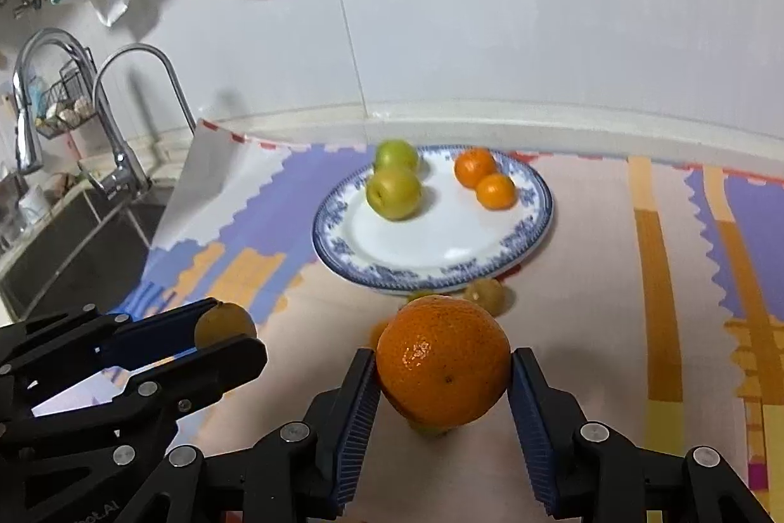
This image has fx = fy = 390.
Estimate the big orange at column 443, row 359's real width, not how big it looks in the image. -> 4 cm or so.
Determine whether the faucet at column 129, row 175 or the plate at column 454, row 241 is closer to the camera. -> Should be the plate.
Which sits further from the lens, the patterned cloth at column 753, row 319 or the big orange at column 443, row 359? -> The patterned cloth is the farther one.
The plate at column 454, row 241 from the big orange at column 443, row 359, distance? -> 23 cm or so.
